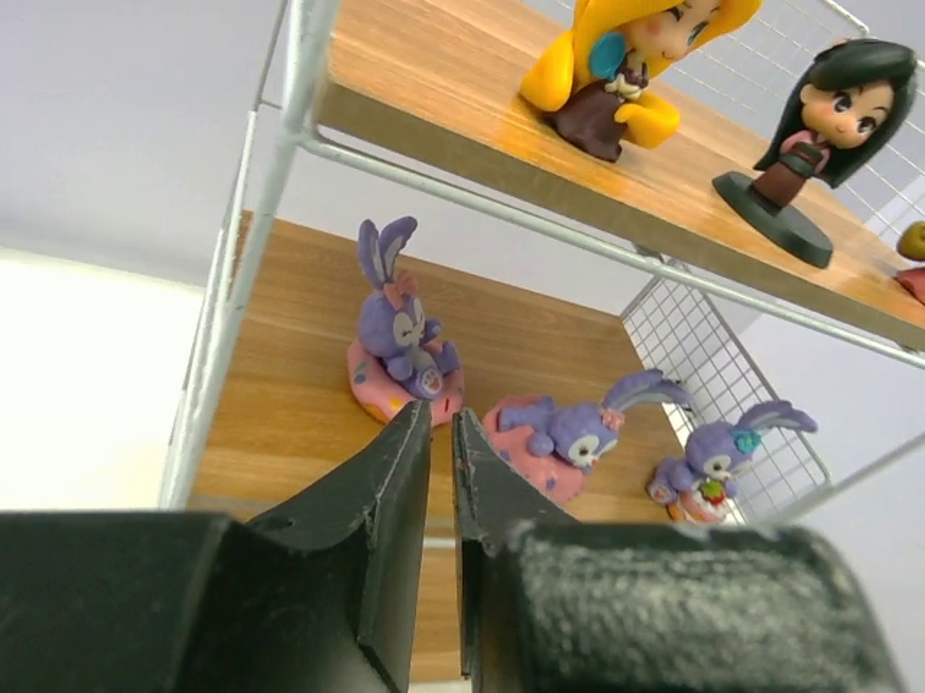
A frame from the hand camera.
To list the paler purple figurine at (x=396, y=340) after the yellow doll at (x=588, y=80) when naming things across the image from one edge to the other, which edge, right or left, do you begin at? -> right
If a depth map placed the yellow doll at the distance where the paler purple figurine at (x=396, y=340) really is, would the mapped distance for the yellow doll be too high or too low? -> too high
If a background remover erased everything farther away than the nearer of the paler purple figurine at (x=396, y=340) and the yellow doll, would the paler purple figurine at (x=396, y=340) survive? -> no
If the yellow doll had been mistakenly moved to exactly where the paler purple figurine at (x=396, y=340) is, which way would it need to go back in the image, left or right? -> right
